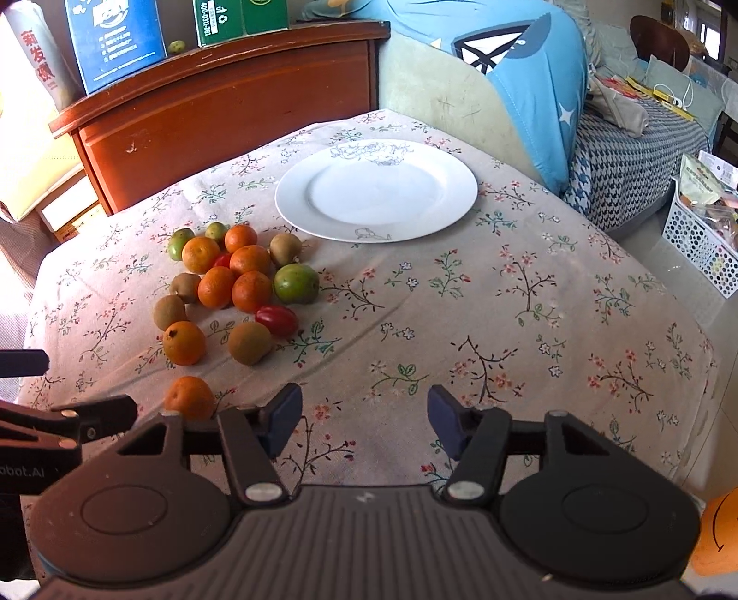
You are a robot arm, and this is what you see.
distance from camera to the surface at (68, 294) - 0.271 m
depth reading for the surface at (291, 274) - 0.239 m
excess range of the surface at (293, 239) relative to the surface at (430, 548) - 0.229 m
the surface at (353, 388) depth estimate - 0.206 m
line length the surface at (291, 274) to the surface at (360, 44) - 0.409 m
the surface at (360, 44) camera range - 0.402 m
distance camera to the surface at (295, 377) - 0.210 m
